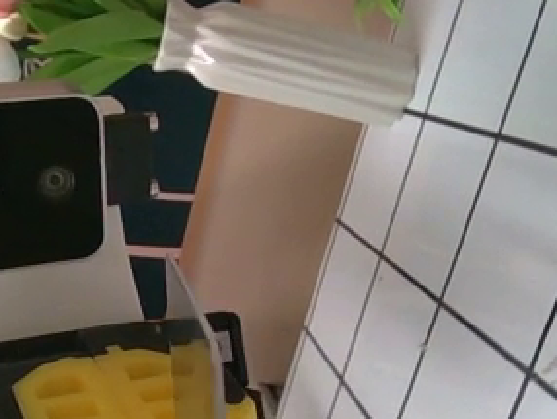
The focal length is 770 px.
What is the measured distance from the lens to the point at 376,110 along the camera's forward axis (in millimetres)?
583

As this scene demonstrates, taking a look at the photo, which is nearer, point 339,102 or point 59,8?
point 59,8

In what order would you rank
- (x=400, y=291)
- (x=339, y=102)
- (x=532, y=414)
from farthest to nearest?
(x=339, y=102) → (x=400, y=291) → (x=532, y=414)

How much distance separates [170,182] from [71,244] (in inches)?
20.38

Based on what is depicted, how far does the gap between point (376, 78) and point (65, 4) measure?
220 millimetres

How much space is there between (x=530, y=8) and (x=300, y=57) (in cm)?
15.2

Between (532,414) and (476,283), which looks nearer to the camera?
(532,414)

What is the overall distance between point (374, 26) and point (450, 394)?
35.2cm

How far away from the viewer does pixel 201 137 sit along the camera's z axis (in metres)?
0.70

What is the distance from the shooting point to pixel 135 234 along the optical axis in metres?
0.71

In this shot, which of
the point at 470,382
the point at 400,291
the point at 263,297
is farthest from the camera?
the point at 263,297

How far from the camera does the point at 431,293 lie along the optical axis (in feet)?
1.60

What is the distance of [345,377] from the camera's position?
1.901 ft

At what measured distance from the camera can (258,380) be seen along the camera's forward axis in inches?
30.19

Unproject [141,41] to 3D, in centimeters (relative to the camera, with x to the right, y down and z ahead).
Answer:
(-9.3, -11.1, 52.5)

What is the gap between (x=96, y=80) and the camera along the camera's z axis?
0.53 metres

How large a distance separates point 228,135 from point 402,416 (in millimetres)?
315

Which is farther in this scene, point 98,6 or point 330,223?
point 330,223

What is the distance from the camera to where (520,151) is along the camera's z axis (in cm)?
43.3

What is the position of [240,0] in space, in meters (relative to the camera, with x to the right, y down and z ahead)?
(-0.035, -0.177, 0.688)

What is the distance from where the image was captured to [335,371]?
1.976ft

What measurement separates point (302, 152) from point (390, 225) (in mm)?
173

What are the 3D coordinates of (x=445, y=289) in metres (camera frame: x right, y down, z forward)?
(0.098, 0.049, 0.475)
